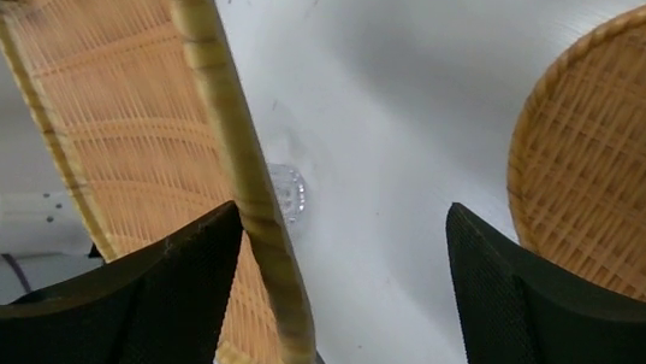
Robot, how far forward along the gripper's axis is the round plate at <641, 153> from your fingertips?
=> about 2.9in
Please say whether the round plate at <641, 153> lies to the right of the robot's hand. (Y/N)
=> Y
